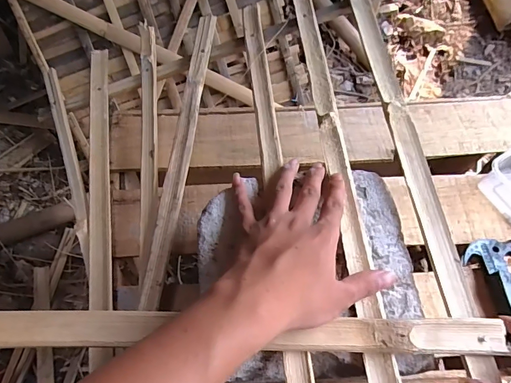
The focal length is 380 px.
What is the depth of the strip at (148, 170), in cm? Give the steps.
Edges: (144, 23), (143, 282)
Real size ≈ 32.4 cm
Size in the image = sqrt((144 - 143)^2 + (282 - 23)^2) = 259 px
Distance = focal length * real size / size in the image = 380 * 32.4 / 259 = 47.5 cm
